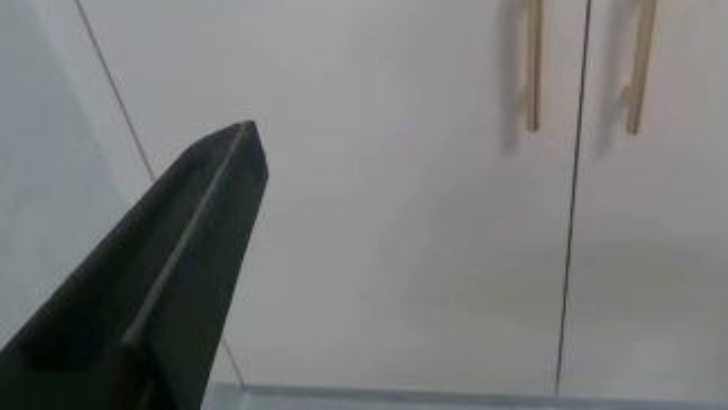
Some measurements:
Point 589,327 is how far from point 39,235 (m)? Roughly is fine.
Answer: 0.54 m
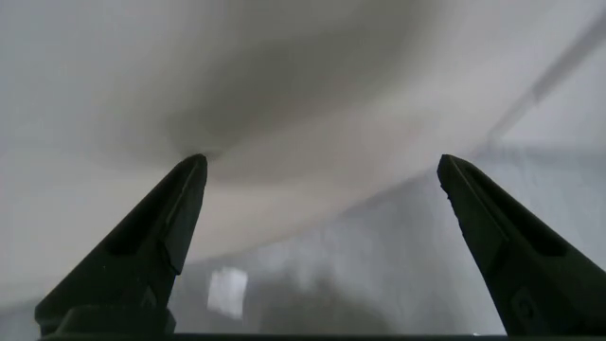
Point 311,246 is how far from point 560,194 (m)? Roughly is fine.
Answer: 0.47 m
